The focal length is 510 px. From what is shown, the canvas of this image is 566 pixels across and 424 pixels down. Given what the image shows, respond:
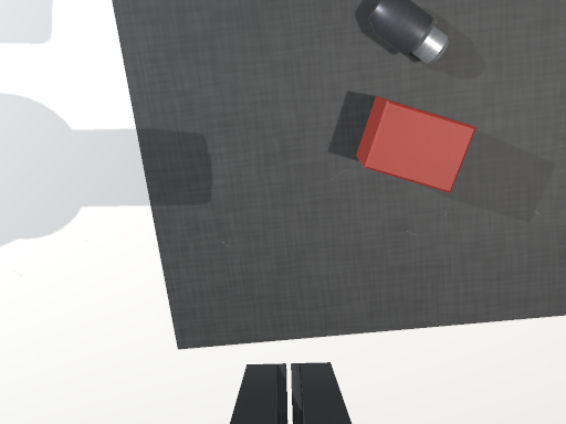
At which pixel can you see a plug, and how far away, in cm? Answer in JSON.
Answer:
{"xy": [408, 29], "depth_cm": 24.7}

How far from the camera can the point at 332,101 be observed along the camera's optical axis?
0.915 ft

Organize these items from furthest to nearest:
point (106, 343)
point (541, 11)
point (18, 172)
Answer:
point (106, 343) → point (18, 172) → point (541, 11)

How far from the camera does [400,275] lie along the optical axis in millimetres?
305

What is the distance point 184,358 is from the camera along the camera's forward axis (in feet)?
1.066

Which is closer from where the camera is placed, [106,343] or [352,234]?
[352,234]

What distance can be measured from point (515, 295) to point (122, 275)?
23.6cm

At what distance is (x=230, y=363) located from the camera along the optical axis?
1.067 ft

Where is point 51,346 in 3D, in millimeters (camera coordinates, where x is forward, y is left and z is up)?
(325, 146, -85)

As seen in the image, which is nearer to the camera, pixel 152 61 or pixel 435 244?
pixel 152 61

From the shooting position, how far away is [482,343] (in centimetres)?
31.6

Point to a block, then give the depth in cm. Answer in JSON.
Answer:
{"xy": [413, 145], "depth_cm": 24.5}

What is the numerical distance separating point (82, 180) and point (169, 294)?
8.4cm

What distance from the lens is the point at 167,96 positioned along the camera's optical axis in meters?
0.281

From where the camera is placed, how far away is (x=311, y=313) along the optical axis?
12.33 inches

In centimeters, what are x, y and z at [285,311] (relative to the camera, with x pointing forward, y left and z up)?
(31.4, -0.2, -6.1)

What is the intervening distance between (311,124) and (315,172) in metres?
0.027

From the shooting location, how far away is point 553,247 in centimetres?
29.8

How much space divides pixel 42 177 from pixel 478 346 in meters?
0.279
